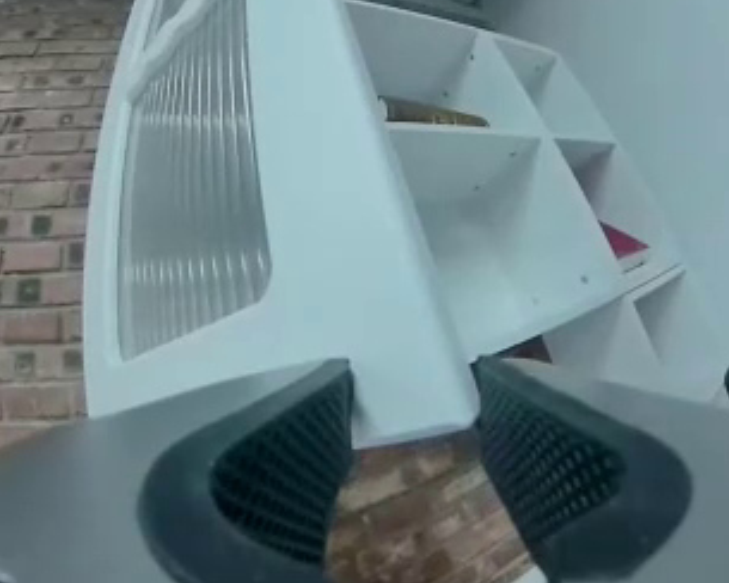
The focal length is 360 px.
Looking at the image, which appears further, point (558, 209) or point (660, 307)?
point (660, 307)

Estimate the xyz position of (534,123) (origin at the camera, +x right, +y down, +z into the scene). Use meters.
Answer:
(0.327, -0.312, 0.590)

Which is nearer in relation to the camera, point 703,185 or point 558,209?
point 558,209

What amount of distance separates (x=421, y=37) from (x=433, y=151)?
12.74 inches

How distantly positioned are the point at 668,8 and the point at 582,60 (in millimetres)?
349

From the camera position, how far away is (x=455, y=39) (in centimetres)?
64.9

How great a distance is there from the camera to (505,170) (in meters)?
0.68

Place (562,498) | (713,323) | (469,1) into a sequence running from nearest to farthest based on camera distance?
(562,498)
(713,323)
(469,1)

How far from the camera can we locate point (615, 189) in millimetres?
709

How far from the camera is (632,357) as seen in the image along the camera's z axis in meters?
0.53

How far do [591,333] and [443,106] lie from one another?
63.5cm

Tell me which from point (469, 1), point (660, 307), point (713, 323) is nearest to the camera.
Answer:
point (713, 323)

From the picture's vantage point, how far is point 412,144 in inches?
19.90

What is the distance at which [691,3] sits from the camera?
0.54m

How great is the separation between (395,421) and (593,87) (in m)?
1.31

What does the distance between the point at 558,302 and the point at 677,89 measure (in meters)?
0.76

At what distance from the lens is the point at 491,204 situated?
742mm

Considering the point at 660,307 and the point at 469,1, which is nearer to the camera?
the point at 660,307

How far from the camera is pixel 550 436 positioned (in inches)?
3.21

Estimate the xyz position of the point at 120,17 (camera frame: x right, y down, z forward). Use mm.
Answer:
(-683, -668, 692)

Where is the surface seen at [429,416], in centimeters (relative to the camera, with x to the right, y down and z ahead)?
(2.0, 4.0, 11.6)

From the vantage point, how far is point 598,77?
2.950 ft

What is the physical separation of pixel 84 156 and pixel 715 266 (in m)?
1.39
